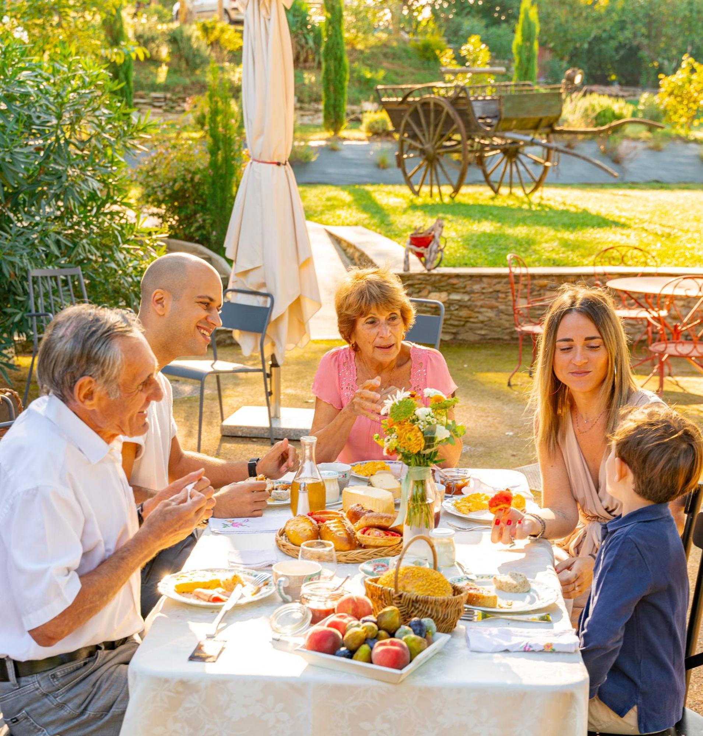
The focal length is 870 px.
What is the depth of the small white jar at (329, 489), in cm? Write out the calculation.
Edges: (328, 470), (334, 503)
True size ≈ 9.4 cm
Size in pixels = √((334 - 328)² + (503 - 470)²) = 34 px
Distance = focal length · true size / size in pixels = 870 · 9.4 / 34 = 240.5 cm
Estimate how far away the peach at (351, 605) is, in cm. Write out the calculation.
Edges: (336, 602), (372, 612)
True size ≈ 7.0 cm
Size in pixels = √((372 - 336)² + (612 - 602)²) = 37 px
Distance = focal length · true size / size in pixels = 870 · 7.0 / 37 = 164.6 cm
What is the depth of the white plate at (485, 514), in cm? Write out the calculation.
Edges: (442, 506), (537, 509)
True size ≈ 25.6 cm
Size in pixels = √((537 - 442)² + (509 - 506)²) = 95 px
Distance = focal length · true size / size in pixels = 870 · 25.6 / 95 = 234.4 cm
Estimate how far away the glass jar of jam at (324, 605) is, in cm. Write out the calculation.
Edges: (315, 581), (315, 624)
True size ≈ 8.4 cm
Size in pixels = 624 - 581 = 43 px
Distance = focal length · true size / size in pixels = 870 · 8.4 / 43 = 170.0 cm
